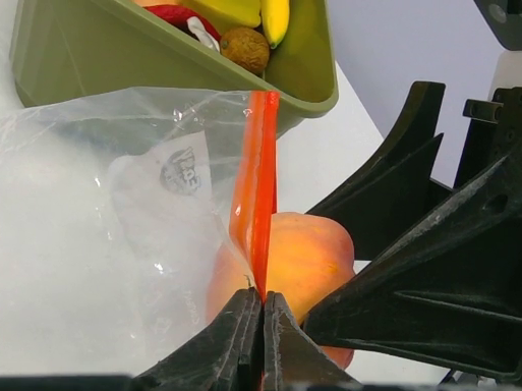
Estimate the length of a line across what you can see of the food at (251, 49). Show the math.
Real size ~ 5.8 cm
Edges: (224, 34), (268, 60)
Apparent size = sqrt((268 - 224)**2 + (60 - 34)**2) = 51 px
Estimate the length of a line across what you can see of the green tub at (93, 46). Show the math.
Real size ~ 28.9 cm
Edges: (12, 66), (334, 66)
Apparent size = 334 - 12 = 322 px
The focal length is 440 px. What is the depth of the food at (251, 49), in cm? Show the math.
Depth = focal length * real size / apparent size = 440 * 5.8 / 51 = 50.0 cm
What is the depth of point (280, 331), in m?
0.105
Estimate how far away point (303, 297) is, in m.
0.169
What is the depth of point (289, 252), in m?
0.174
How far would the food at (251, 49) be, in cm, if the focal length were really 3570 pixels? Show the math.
Depth = focal length * real size / apparent size = 3570 * 5.8 / 51 = 406.0 cm
